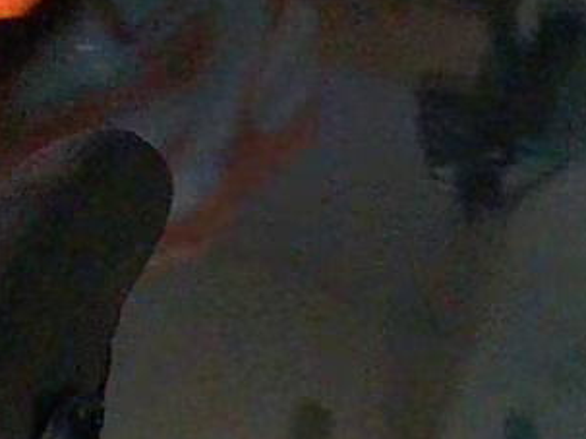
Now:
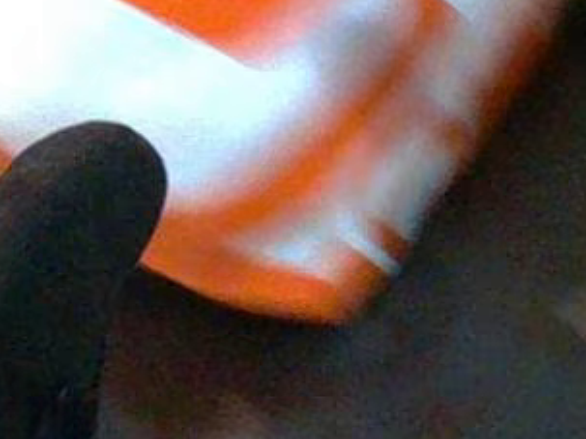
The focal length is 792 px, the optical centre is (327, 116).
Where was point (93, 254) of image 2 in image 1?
on the gripper
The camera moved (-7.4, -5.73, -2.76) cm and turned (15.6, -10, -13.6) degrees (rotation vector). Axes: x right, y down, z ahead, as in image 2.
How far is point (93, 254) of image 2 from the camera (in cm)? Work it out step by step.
Match in image 1: it moves with the camera, so can't triangulate
Depth by eye ~ 8.1 cm
